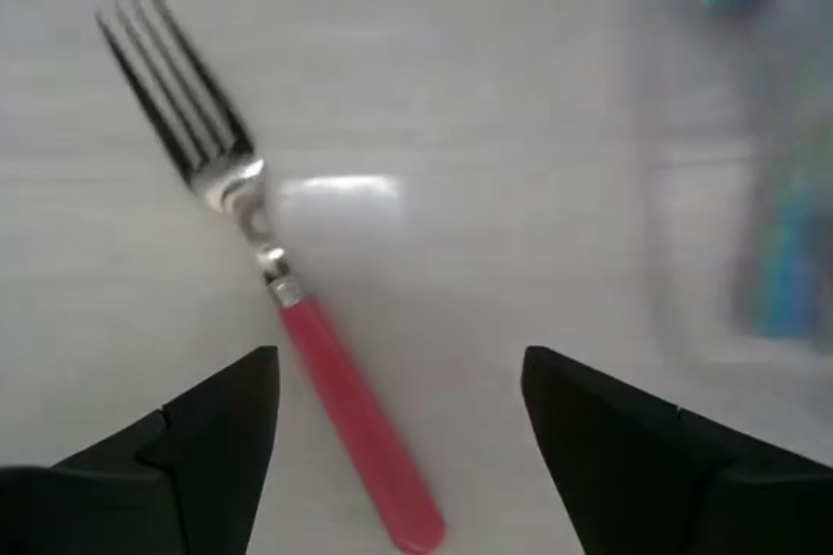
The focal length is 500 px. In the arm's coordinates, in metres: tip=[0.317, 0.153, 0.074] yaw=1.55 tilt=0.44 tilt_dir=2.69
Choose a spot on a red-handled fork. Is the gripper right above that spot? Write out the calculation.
Red-handled fork: pixel (323, 322)
Spot straight below the gripper: (343, 345)
Offset right in the picture ~ -0.008 m
Offset up in the picture ~ 0.008 m
Picture right, in the arm's axes = (cos(yaw), sin(yaw)) = (cos(1.55), sin(1.55)) = (0.021, 1.000)
Picture up, in the arm's axes = (-sin(yaw), cos(yaw)) = (-1.000, 0.021)
Move = offset right * picture right + offset up * picture up = -0.008 * (0.021, 1.000) + 0.008 * (-1.000, 0.021) = (-0.008, -0.008) m
New position = tip + move = (0.317, 0.153) + (-0.008, -0.008) = (0.309, 0.145) m
Length of the move = sqrt((-0.008)**2 + (-0.008)**2) = 0.011 m
Lined up (within 0.02 m)? 0.011 < 0.02, so yes
